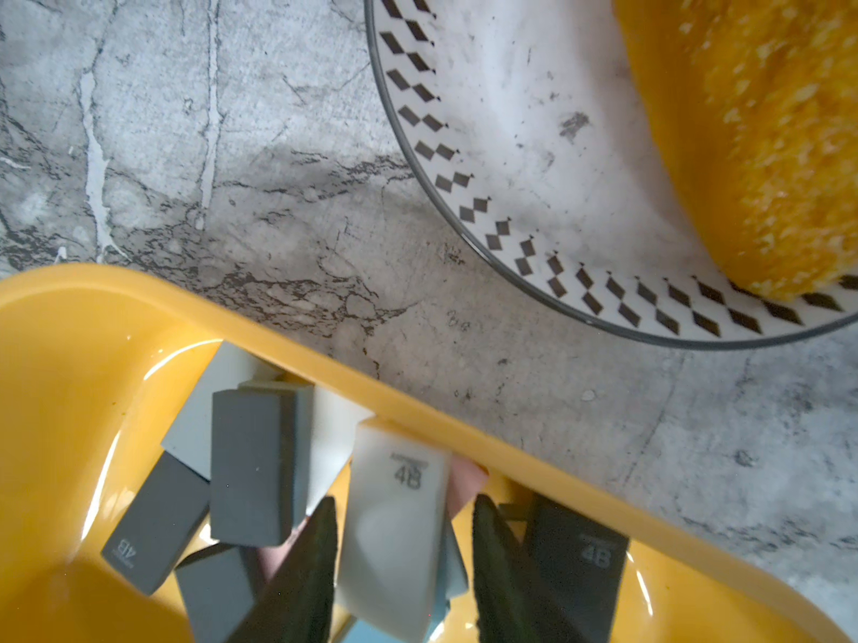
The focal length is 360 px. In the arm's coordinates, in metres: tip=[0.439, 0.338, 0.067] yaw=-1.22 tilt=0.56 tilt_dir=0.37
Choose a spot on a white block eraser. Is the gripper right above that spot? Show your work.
White block eraser: pixel (395, 549)
Spot straight below the gripper: (408, 521)
Error right in the picture ~ -0.003 m
Error up in the picture ~ -0.006 m
Picture right, in the arm's axes = (cos(yaw), sin(yaw)) = (cos(-1.22), sin(-1.22)) = (0.344, -0.939)
Picture up, in the arm's axes = (-sin(yaw), cos(yaw)) = (0.939, 0.344)
Move = error right * picture right + error up * picture up = -0.003 * (0.344, -0.939) + (-0.006) * (0.939, 0.344) = (-0.007, 0.001) m
Goal = tip + move = (0.439, 0.338) + (-0.007, 0.001) = (0.432, 0.339) m
Length of the move = sqrt((-0.007)**2 + 0.001**2) = 0.007 m
Lined up (within 0.02 m)? 0.007 < 0.02, so yes
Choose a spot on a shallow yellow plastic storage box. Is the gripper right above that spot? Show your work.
Shallow yellow plastic storage box: pixel (12, 403)
Spot straight below the gripper: (408, 521)
Error right in the picture ~ -0.116 m
Error up in the picture ~ 0.026 m
Picture right, in the arm's axes = (cos(yaw), sin(yaw)) = (cos(-1.22), sin(-1.22)) = (0.344, -0.939)
Picture up, in the arm's axes = (-sin(yaw), cos(yaw)) = (0.939, 0.344)
Move = error right * picture right + error up * picture up = -0.116 * (0.344, -0.939) + 0.026 * (0.939, 0.344) = (-0.015, 0.118) m
Goal = tip + move = (0.439, 0.338) + (-0.015, 0.118) = (0.424, 0.456) m
Length of the move = sqrt((-0.015)**2 + 0.118**2) = 0.119 m
Lined up (within 0.02 m)? 0.119 >= 0.02, so no
